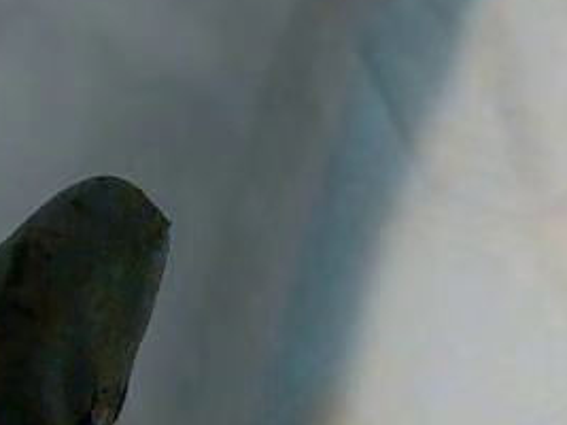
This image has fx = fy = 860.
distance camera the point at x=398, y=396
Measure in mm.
268
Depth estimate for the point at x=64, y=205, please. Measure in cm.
9.2
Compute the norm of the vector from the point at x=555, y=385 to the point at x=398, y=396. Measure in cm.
4.7
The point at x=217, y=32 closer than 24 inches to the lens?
Yes
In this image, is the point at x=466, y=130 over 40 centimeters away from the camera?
No
